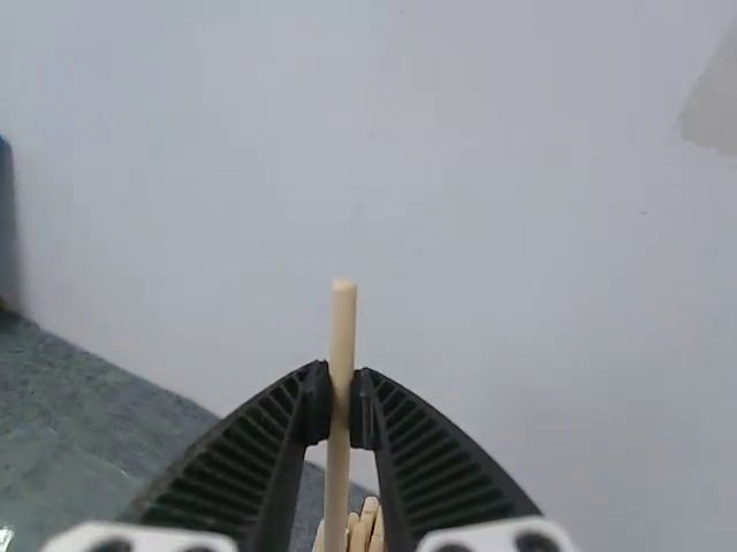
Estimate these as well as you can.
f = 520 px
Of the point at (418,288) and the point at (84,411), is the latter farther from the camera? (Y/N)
Y
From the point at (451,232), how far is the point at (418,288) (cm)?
about 4.8 centimetres
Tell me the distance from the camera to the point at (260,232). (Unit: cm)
about 37.6 centimetres
